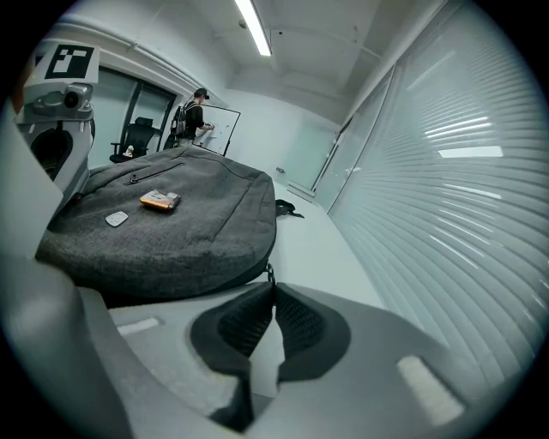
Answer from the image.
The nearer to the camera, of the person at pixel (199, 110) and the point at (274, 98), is the person at pixel (199, 110).
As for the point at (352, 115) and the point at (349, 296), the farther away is the point at (352, 115).
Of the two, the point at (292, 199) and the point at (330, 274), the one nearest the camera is the point at (330, 274).
